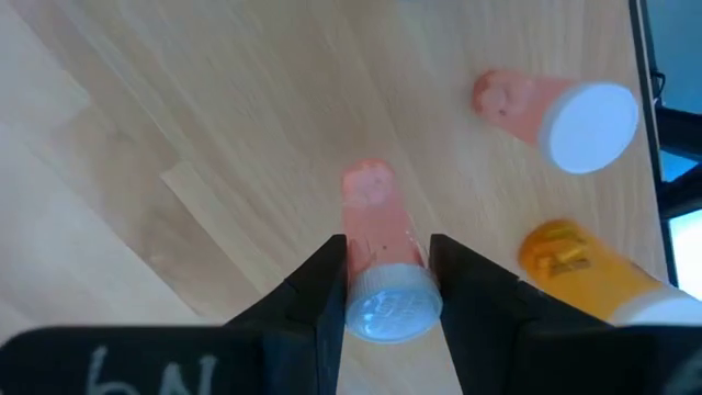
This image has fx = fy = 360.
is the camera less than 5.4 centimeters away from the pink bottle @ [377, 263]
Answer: nope
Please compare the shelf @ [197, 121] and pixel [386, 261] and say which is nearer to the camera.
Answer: pixel [386, 261]
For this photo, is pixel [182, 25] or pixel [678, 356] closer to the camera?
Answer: pixel [678, 356]
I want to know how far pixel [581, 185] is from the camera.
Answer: 18.0 centimeters
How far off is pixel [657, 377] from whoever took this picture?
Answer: 3.5 centimeters
